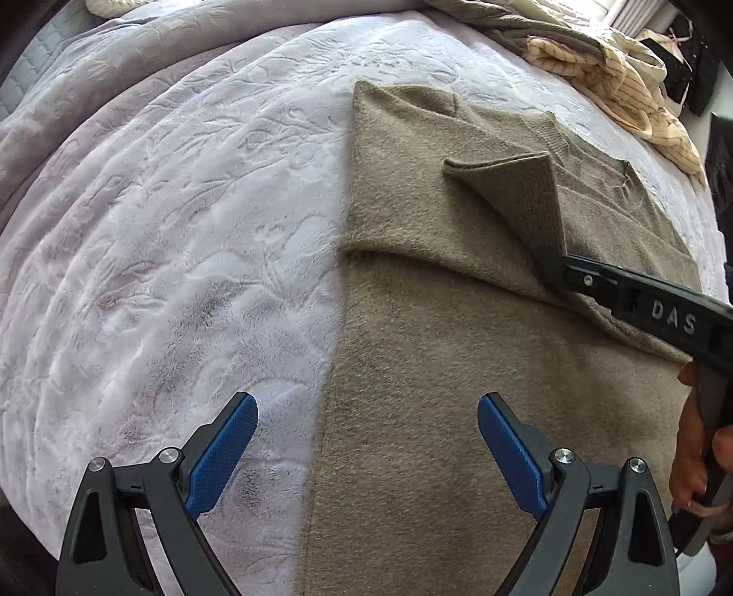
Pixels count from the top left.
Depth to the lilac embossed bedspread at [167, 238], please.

15.0 centimetres

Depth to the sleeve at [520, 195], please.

14.1 centimetres

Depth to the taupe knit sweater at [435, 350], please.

14.4 centimetres

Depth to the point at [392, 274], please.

15.5 centimetres

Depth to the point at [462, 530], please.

10.7 centimetres

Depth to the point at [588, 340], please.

15.2 centimetres

